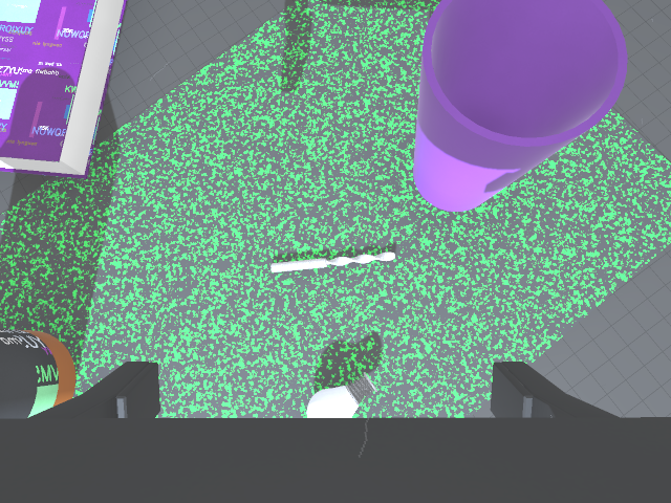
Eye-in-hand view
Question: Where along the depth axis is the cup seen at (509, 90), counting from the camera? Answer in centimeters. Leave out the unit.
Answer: 21.7

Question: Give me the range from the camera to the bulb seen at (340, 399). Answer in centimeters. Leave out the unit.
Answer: 22.5

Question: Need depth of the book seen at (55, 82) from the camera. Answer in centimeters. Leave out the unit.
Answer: 25.7

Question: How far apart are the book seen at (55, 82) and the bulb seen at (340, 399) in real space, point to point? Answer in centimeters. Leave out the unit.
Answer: 23.3

